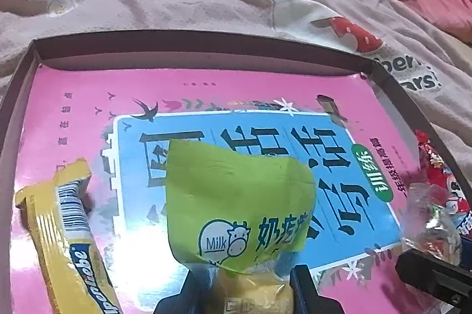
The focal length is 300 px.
Does the green packet at (235, 209) fit in 2 centimeters of space side to side?
[1] No [2] Yes
Answer: 1
Could you estimate how far the green packet at (235, 209) is from the camera?
[1] 8.7 centimeters [2] 15.0 centimeters
Answer: 1
Along the viewing direction, how far away is the yellow packet at (87, 313)?
[1] 8.8 centimeters [2] 14.3 centimeters [3] 5.4 centimeters [4] 23.1 centimeters
Answer: 1
